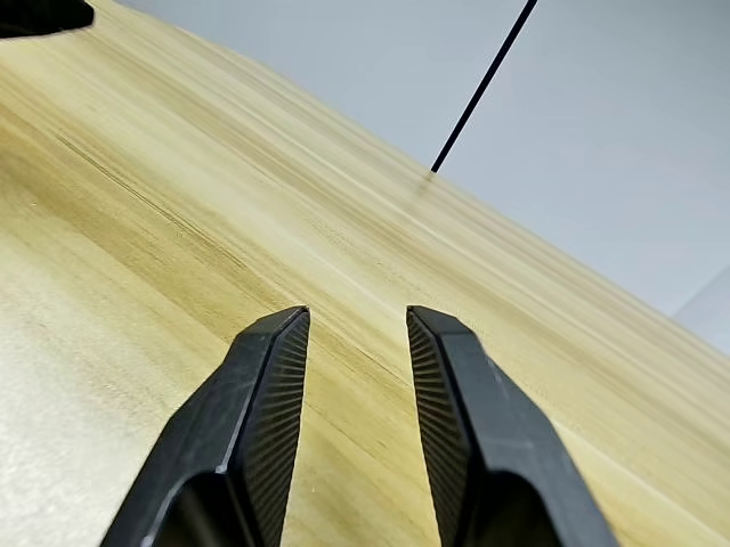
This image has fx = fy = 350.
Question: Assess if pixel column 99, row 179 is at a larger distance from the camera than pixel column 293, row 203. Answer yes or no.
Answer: no

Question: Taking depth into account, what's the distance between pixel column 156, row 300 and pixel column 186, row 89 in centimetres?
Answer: 28.9

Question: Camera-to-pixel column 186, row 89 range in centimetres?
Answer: 32.7

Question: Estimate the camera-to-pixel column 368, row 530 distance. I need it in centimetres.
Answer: 9.7

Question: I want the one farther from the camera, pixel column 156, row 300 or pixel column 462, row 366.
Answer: pixel column 156, row 300

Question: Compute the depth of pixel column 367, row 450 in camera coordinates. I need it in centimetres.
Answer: 11.7

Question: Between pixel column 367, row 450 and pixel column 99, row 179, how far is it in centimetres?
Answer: 17.7

